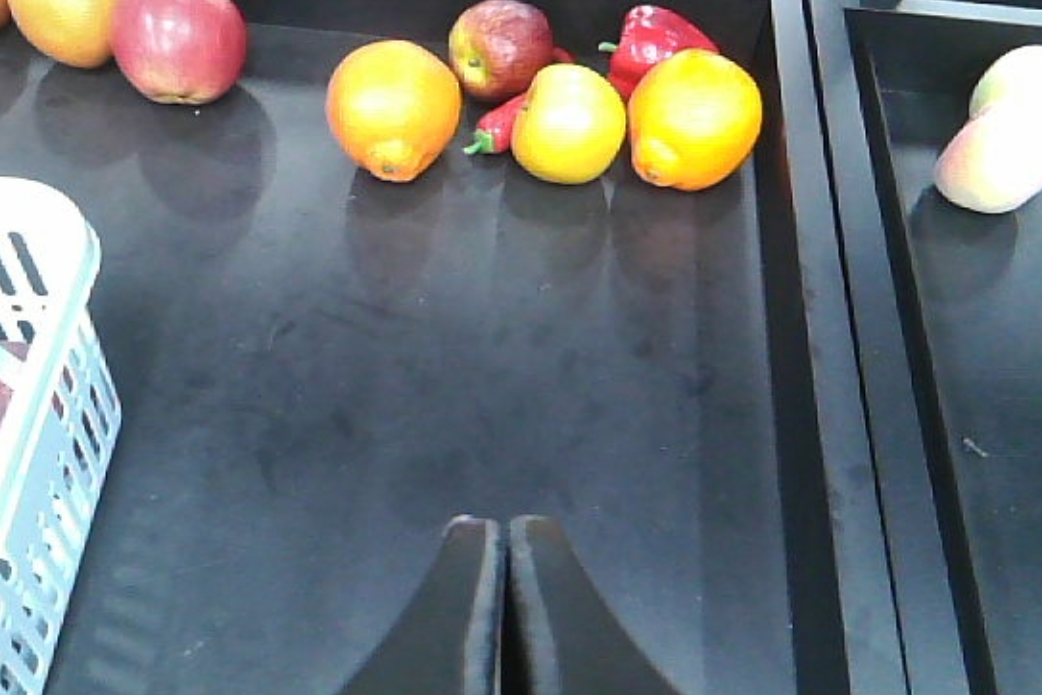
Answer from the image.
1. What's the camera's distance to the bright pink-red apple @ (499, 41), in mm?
694 mm
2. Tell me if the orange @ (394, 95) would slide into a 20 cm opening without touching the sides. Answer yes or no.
yes
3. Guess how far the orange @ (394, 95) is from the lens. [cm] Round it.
63 cm
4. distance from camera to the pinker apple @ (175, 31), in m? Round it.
0.67 m
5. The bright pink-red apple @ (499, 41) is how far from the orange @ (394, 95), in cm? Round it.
11 cm
